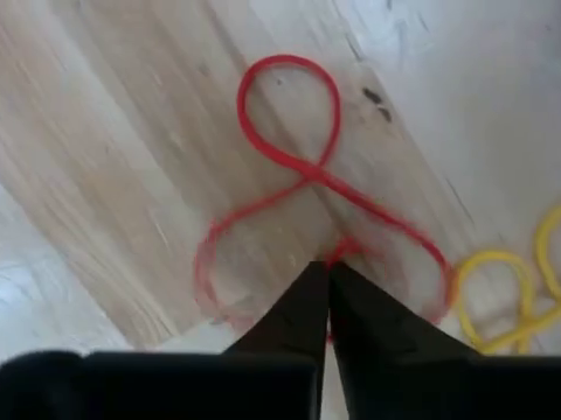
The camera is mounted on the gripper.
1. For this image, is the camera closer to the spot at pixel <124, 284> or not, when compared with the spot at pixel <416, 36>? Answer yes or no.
no
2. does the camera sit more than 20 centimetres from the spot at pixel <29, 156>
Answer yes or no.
no
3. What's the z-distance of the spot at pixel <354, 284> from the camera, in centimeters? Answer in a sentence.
The depth is 8.7 centimetres.
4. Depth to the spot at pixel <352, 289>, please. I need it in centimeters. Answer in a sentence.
The spot at pixel <352, 289> sits about 8.4 centimetres away.
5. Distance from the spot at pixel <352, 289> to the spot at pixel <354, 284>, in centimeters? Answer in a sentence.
They're about 0.4 centimetres apart.
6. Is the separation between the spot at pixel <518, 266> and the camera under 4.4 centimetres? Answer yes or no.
no
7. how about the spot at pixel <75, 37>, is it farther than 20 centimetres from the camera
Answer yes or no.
no
